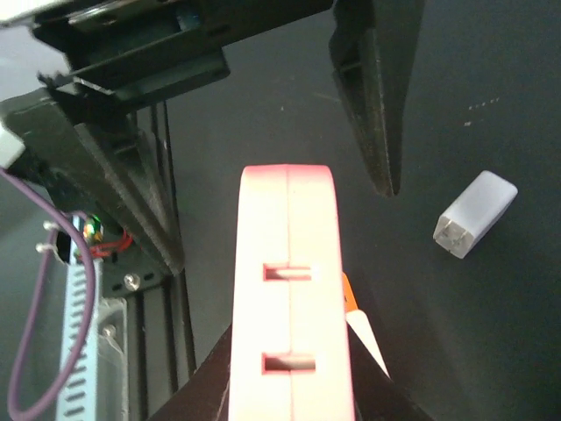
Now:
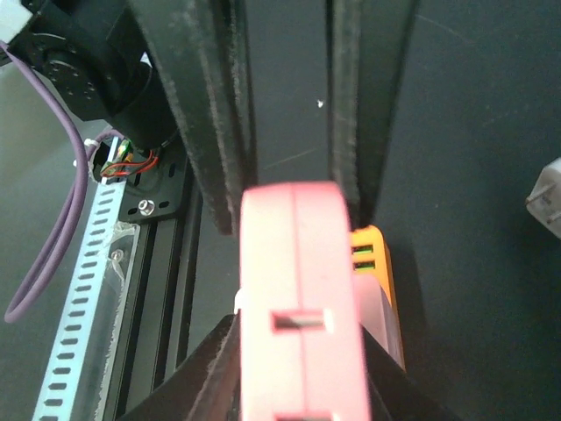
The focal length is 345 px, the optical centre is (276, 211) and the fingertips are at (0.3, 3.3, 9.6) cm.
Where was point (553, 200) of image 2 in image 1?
[448, 234]
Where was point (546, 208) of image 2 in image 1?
[446, 239]
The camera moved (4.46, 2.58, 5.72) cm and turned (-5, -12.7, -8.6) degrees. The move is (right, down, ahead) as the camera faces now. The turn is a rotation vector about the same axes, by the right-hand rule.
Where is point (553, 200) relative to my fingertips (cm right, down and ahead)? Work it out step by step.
In image 1: (448, 234)
Lens distortion: small
Without the rotation = (448, 234) rotated by (5, 12.7, 8.6) degrees = (551, 241)
Shift in y = 241 − 200 = 41 px
Pixels from centre = 241 − 211 = 30 px
Depth = (focal length × move down − pixels from centre × move ahead) / shift = (345 × 2.58 − 30 × 5.72) / 41 = (890.1 − 171.6) / 41 = 718.5 / 41 = 17.5 cm
Right of the camera ≈ 14.3 cm
Down from the camera ≈ -0.6 cm
From the fingertips = (right, down, depth) − fingertips = (14.3, -0.6, 17.5) − (0.3, 3.3, 9.6) = (14.0, -3.9, 7.9) cm
Between the fingers? no
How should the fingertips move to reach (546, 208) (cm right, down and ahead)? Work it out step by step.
In image 1: (446, 239)
Lens distortion: small
Without the rotation = (446, 239) rotated by (5, 12.7, 8.6) degrees = (548, 246)
Shift in y = 246 − 208 = 38 px
Pixels from centre = 246 − 211 = 35 px
Depth = (focal length × move down − pixels from centre × move ahead) / shift = (345 × 2.58 − 35 × 5.72) / 38 = (890.1 − 200.2) / 38 = 689.9 / 38 = 18.2 cm
Right of the camera ≈ 14.5 cm
Down from the camera ≈ -0.2 cm
From the fingertips = (right, down, depth) − fingertips = (14.5, -0.2, 18.2) − (0.3, 3.3, 9.6) = (14.2, -3.5, 8.6) cm
Between the fingers? no
